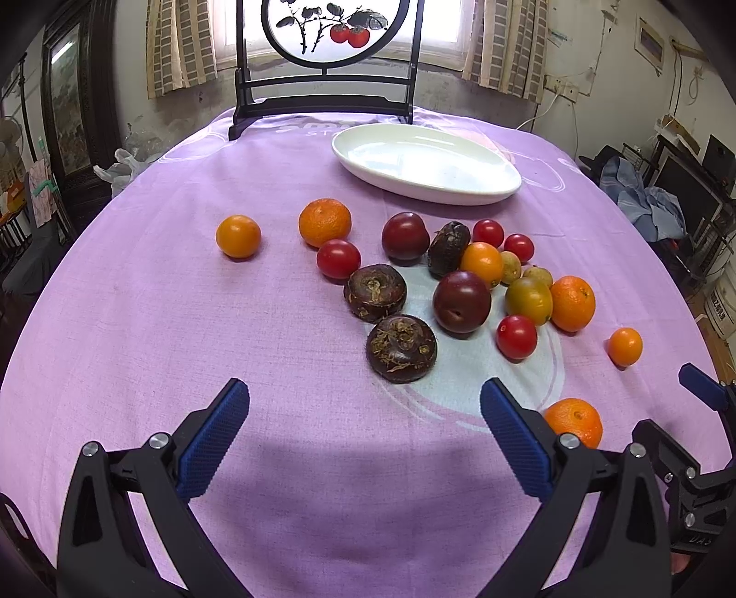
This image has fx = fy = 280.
The range from the camera to the tablecloth at column 138, row 322 is 17.1 cm.
The range from the camera to the empty white oval plate at column 426, row 163 is 35.8 cm.
The range from the camera to the spot at column 197, row 125 is 94.2 cm.
The range from the camera to the spot at column 345, row 507 is 11.4 cm.
